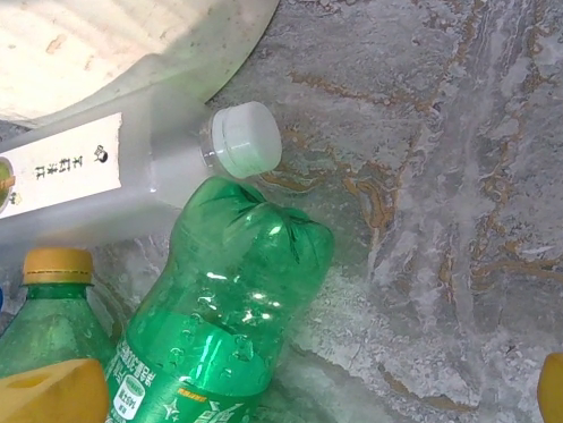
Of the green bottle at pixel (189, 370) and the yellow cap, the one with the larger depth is the yellow cap.
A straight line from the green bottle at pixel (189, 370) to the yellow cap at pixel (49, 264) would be 11 centimeters long.
